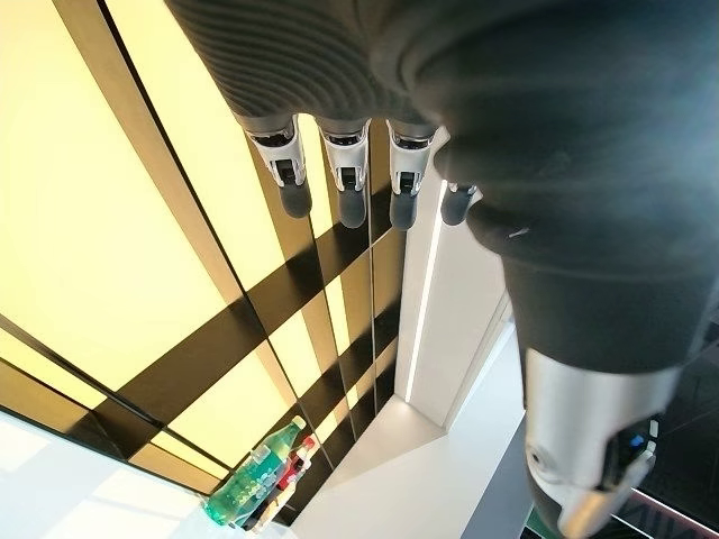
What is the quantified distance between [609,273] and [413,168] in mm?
106

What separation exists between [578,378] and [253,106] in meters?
0.090

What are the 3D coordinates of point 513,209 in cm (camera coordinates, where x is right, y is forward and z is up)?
(2.3, 5.4, 1.2)

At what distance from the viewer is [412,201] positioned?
17.1 cm

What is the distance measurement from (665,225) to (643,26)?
0.085 ft

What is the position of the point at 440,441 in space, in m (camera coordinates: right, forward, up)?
(0.317, 1.467, -0.640)

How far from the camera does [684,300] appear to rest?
0.053 meters

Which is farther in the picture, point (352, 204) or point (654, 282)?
point (352, 204)

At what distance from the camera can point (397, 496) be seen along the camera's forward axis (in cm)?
133.8

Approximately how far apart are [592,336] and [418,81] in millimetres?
53

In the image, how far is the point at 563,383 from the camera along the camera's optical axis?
7.3 cm

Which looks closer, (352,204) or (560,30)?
(560,30)

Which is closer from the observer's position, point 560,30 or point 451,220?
point 560,30

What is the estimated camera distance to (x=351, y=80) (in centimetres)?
6.2

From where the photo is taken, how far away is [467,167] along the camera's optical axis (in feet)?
0.181

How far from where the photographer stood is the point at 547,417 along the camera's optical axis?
78 millimetres

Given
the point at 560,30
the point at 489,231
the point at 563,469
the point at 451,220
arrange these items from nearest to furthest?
1. the point at 560,30
2. the point at 489,231
3. the point at 563,469
4. the point at 451,220

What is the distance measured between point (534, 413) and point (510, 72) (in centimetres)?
7.2

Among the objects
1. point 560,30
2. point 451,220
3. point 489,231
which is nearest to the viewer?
point 560,30

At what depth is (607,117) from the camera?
0.038 metres

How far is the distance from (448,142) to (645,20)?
0.027 metres

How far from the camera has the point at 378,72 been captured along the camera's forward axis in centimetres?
5.7

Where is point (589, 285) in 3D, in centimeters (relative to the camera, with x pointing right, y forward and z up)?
(3.6, 5.7, 0.1)
